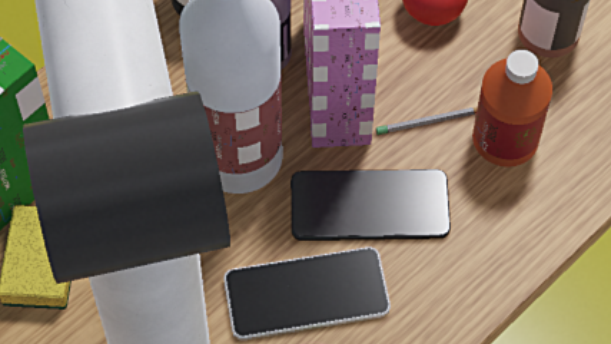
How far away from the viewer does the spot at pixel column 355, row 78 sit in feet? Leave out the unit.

4.8

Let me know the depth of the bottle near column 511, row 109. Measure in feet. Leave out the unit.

4.8

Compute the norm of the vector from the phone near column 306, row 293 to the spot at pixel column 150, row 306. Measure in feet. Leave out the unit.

1.9

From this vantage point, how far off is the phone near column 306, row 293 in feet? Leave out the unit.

4.9

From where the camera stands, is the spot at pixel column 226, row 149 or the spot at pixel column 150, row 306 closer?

spot at pixel column 150, row 306

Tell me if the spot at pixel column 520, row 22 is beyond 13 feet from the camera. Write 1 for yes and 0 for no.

0

